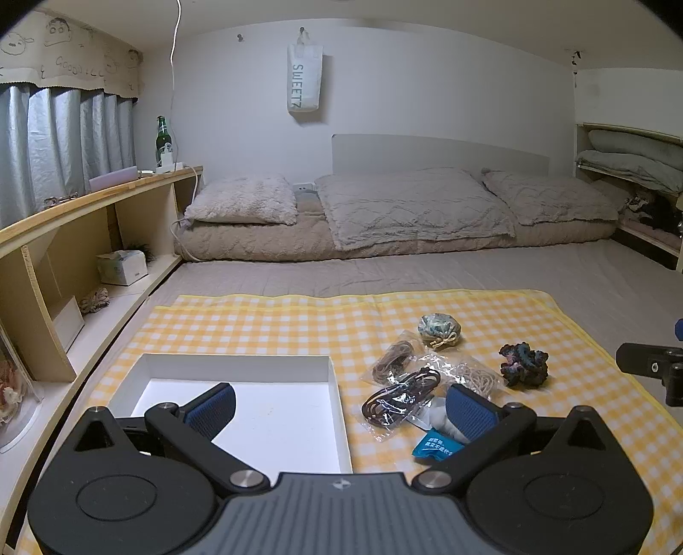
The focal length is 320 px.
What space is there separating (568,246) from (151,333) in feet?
4.982

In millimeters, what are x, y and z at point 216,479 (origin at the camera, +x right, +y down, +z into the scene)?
(-27, 37, 60)

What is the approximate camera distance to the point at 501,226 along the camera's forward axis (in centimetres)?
107.2

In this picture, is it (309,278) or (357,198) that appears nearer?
(309,278)

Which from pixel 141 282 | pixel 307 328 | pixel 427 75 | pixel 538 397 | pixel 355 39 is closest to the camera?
pixel 538 397

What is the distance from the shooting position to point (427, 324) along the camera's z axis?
23.22 inches

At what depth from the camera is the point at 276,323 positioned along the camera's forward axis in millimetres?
668

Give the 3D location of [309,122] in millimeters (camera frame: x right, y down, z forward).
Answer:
(-129, -791, 1167)

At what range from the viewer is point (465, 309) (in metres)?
0.704

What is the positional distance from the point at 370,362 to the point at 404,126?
3.736 feet

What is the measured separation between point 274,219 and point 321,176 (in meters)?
0.351

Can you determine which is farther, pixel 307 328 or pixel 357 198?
pixel 357 198

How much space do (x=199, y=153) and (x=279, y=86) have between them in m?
0.449

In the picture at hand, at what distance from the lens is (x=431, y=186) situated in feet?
3.772

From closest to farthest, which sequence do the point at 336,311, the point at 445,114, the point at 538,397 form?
1. the point at 538,397
2. the point at 336,311
3. the point at 445,114

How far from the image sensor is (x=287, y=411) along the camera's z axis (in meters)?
0.441

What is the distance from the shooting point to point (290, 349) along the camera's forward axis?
1.947 ft

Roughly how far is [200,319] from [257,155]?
877mm

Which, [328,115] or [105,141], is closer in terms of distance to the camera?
[105,141]

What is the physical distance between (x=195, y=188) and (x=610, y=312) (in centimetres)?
142.4

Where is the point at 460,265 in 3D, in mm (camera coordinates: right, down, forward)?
(380, -143, 951)

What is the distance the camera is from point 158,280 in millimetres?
801

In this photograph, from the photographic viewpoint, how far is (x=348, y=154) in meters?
1.253
